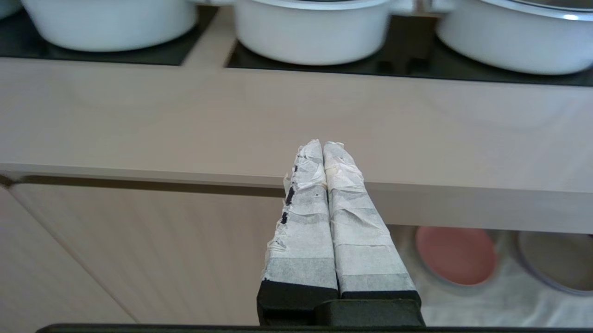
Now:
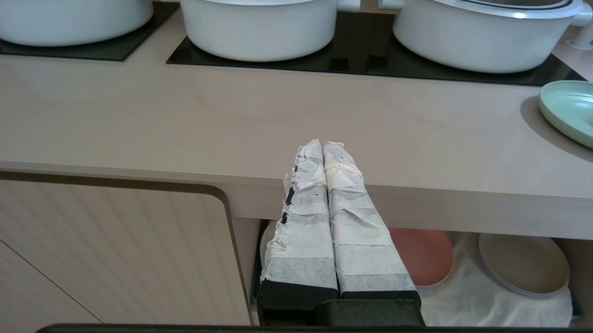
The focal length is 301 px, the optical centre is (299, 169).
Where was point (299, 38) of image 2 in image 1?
[354, 41]
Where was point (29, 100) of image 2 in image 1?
[98, 105]
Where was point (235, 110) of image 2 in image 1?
[302, 112]
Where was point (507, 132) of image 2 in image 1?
[571, 130]
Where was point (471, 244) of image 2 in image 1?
[510, 242]
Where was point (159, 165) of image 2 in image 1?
[244, 167]
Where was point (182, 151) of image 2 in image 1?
[263, 152]
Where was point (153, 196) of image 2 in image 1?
[235, 198]
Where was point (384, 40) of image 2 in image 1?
[427, 43]
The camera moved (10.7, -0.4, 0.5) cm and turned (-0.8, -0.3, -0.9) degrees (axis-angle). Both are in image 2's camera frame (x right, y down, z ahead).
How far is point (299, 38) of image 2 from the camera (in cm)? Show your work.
In image 1: (354, 41)
Lens distortion: small
Without the rotation = (354, 41) rotated by (0.8, 0.3, 0.9) degrees = (358, 37)
Disparity in x = 358 - 299 = 59 px
Pixels from centre = 358 - 299 = 59 px
Depth = (focal length * move right - pixels from centre * move ahead) / disparity = (301 * 10.7 - 59 * 0.5) / 59 = (3220.7 - 29.5) / 59 = 3191.2 / 59 = 54.1 cm
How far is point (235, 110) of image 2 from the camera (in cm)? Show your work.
In image 1: (302, 112)
Lens distortion: small
Without the rotation = (302, 112) rotated by (0.8, 0.3, 0.9) degrees = (305, 108)
Disparity in x = 305 - 235 = 70 px
Pixels from centre = 305 - 299 = 6 px
Depth = (focal length * move right - pixels from centre * move ahead) / disparity = (301 * 10.7 - 6 * 0.5) / 70 = (3220.7 - 3) / 70 = 3217.7 / 70 = 46.0 cm
